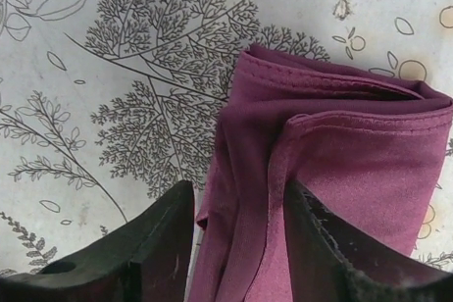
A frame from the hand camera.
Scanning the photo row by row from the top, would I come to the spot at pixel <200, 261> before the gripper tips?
No.

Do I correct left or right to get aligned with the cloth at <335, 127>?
Right.

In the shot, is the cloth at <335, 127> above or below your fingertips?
Above.

